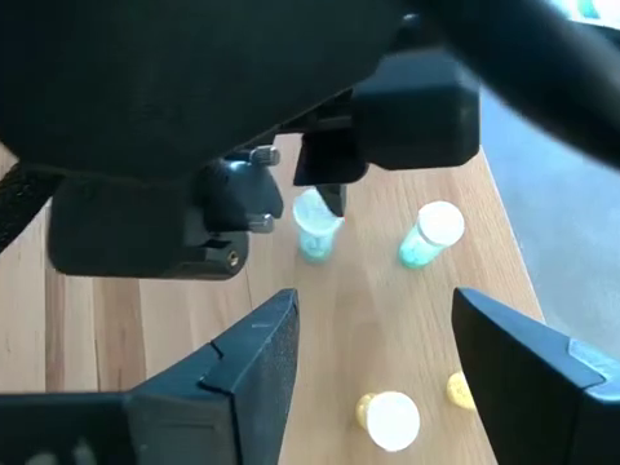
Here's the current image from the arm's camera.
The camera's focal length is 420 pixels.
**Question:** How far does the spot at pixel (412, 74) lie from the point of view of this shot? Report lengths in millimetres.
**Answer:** 130 mm from the camera.

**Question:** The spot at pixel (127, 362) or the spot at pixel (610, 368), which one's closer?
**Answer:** That would be the spot at pixel (610, 368).

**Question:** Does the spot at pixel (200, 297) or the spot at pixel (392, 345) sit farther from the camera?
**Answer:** The spot at pixel (200, 297) is farther.

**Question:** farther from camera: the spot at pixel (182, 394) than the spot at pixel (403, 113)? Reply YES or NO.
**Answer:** NO

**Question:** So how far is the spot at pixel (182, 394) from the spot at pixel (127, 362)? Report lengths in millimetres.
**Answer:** Straight line: 394 mm.

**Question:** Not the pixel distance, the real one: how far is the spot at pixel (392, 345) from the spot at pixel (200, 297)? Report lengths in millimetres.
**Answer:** Just about 223 mm.

